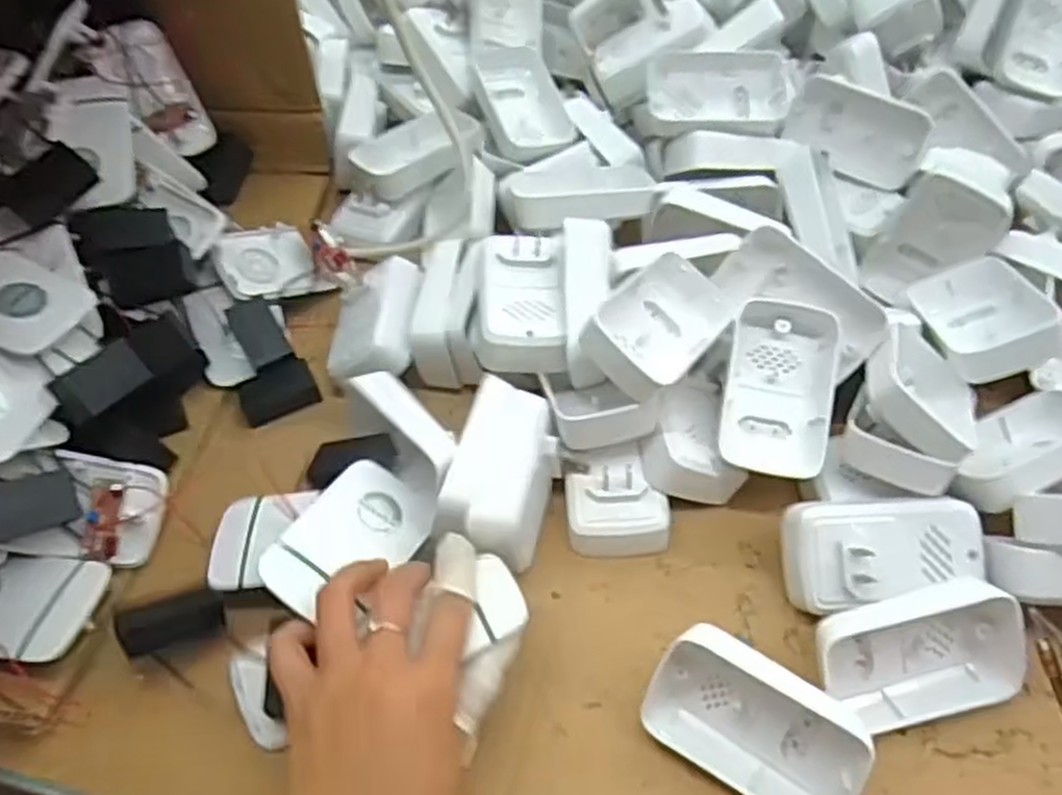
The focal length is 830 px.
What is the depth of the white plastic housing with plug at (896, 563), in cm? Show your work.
Edge pixels: (781, 560), (984, 549)
Physical size ≈ 10.2 cm
Size in the image = √((984 − 781)² + (560 − 549)²) = 203 px
Distance from the camera = focal length × physical size / size in the image = 830 × 10.2 / 203 = 41.7 cm
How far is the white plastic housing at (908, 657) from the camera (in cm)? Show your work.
Edge pixels: (822, 681), (1025, 629)
Physical size ≈ 10.0 cm
Size in the image = √((1025 − 822)² + (681 − 629)²) = 210 px
Distance from the camera = focal length × physical size / size in the image = 830 × 10.0 / 210 = 39.5 cm
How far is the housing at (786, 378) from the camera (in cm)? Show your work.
Edge pixels: (791, 301), (766, 474)
Physical size ≈ 9.9 cm
Size in the image = √((791 − 766)² + (474 − 301)²) = 175 px
Distance from the camera = focal length × physical size / size in the image = 830 × 9.9 / 175 = 47.0 cm
